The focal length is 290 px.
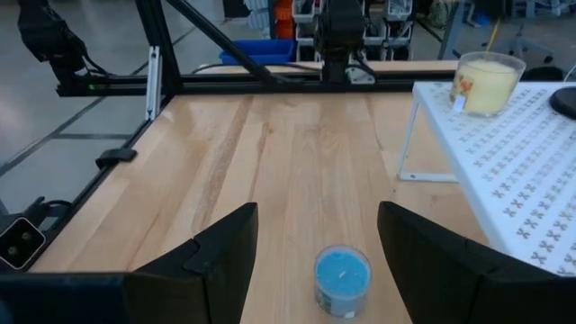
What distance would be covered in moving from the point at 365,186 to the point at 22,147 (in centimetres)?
269.4

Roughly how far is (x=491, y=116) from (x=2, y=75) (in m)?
4.745

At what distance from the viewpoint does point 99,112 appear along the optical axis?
2525 millimetres

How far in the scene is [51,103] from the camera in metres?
2.715

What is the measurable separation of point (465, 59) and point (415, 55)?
328.8 centimetres

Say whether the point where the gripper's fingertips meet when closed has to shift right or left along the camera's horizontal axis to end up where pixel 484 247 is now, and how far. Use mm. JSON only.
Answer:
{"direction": "right", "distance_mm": 36}

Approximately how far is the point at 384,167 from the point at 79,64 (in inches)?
27.77

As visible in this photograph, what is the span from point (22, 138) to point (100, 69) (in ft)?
7.214

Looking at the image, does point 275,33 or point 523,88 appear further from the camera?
point 275,33

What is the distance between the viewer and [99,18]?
4456 millimetres

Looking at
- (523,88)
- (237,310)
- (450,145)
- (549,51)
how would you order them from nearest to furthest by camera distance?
(237,310)
(450,145)
(523,88)
(549,51)

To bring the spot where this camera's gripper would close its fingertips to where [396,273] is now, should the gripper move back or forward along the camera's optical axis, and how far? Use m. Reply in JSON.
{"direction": "back", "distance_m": 0.018}

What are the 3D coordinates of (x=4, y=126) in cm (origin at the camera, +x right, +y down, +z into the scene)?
(-233.9, -31.0, 238.3)

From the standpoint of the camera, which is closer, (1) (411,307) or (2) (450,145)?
(1) (411,307)

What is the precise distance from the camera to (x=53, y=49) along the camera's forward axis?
61.3cm

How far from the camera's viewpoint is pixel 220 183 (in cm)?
42.1

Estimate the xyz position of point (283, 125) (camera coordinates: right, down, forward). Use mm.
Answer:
(-10, -71, 538)

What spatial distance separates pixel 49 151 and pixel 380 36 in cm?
256.3

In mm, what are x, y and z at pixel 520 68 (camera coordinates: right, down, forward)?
(201, -83, 250)

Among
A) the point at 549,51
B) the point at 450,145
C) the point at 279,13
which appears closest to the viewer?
the point at 450,145

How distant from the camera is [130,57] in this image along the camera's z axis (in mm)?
3001

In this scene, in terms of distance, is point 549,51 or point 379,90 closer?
point 379,90

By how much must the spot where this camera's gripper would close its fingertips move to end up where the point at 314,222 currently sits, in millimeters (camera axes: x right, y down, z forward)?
(21, 53, 247)

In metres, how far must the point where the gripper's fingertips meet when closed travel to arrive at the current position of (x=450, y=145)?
0.180

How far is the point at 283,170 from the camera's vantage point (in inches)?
17.18

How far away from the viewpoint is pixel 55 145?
6.970 feet

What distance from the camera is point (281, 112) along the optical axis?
1.901 feet
